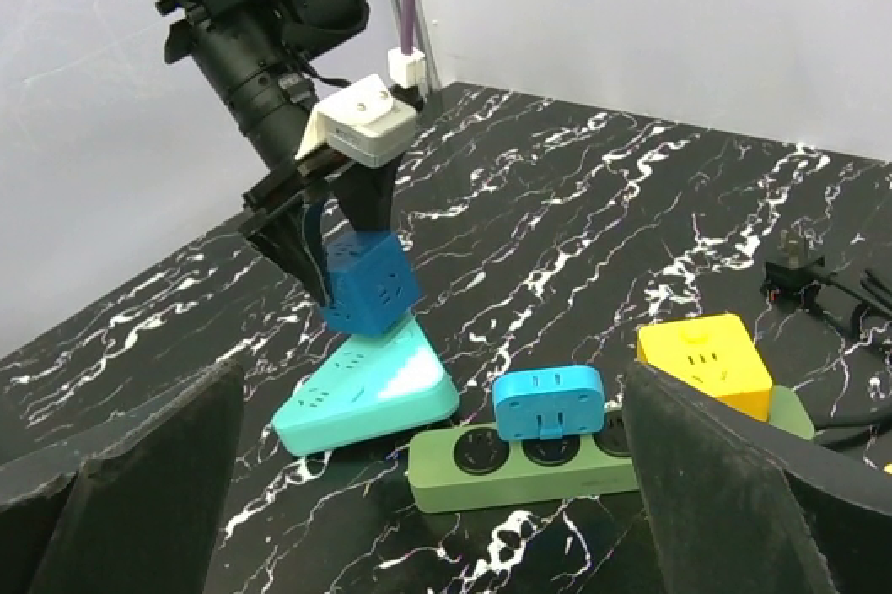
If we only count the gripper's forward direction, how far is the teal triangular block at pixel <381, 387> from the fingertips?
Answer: About 17.1 centimeters along the axis.
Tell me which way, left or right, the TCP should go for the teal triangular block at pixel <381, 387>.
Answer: Confirmed: left.
